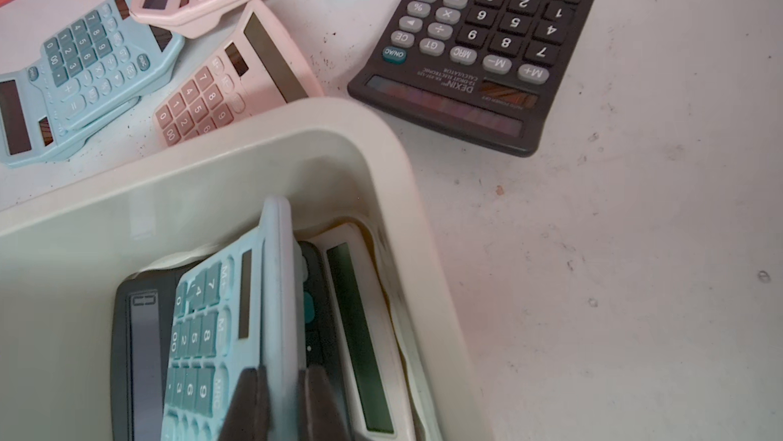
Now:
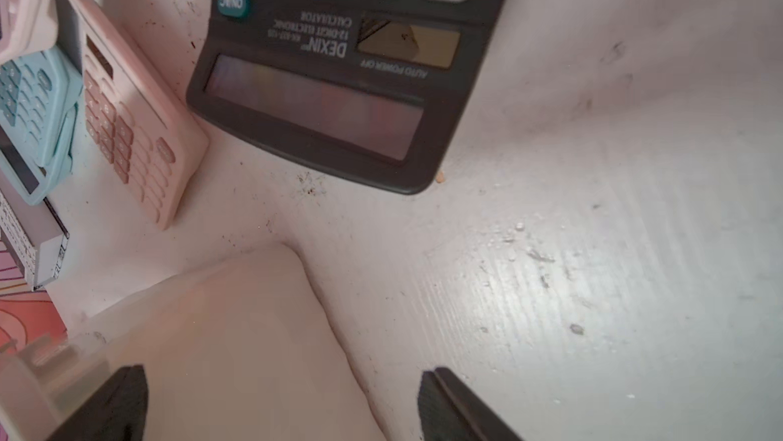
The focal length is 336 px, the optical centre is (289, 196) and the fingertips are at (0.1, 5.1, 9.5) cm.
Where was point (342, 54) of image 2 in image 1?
[470, 91]
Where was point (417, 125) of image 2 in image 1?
[521, 127]
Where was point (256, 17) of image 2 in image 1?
[408, 65]
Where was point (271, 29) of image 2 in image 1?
[421, 71]
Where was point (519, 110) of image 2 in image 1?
[549, 157]
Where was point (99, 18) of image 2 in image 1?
[277, 30]
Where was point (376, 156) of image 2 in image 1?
[499, 132]
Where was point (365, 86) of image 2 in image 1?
[485, 107]
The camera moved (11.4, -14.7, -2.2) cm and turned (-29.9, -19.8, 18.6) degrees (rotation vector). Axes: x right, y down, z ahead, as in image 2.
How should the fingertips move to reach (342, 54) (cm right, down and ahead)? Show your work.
In image 1: (470, 91)
Lens distortion: small
Corrected for the turn = (470, 91) rotated by (29.9, 19.8, -18.6) degrees = (721, -458)
Shift in y = -458 − 54 = -512 px
Pixels from centre = -458 − 196 = -654 px
Depth = (focal length × move down − pixels from centre × move ahead) ÷ shift = (336 × (-14.7) − (-654) × (-2.2)) ÷ (-512) = (-4939.2 − 1438.8) ÷ (-512) = -6378 ÷ (-512) = 12.5 cm
Right of the camera ≈ 2.0 cm
Down from the camera ≈ -4.9 cm
From the fingertips = (right, down, depth) − fingertips = (2.0, -4.9, 12.5) − (0.1, 5.1, 9.5) = (1.9, -10.0, 3.0) cm
Between the fingers? no
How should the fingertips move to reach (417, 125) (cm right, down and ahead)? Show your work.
In image 1: (521, 127)
Lens distortion: small
Corrected for the turn = (521, 127) rotated by (29.9, 19.8, -18.6) degrees = (867, -438)
Shift in y = -438 − 125 = -563 px
Pixels from centre = -438 − 196 = -634 px
Depth = (focal length × move down − pixels from centre × move ahead) ÷ shift = (336 × (-14.7) − (-634) × (-2.2)) ÷ (-563) = (-4939.2 − 1394.8) ÷ (-563) = -6334 ÷ (-563) = 11.3 cm
Right of the camera ≈ 4.3 cm
Down from the camera ≈ -2.2 cm
From the fingertips = (right, down, depth) − fingertips = (4.3, -2.2, 11.3) − (0.1, 5.1, 9.5) = (4.2, -7.3, 1.8) cm
Between the fingers? no
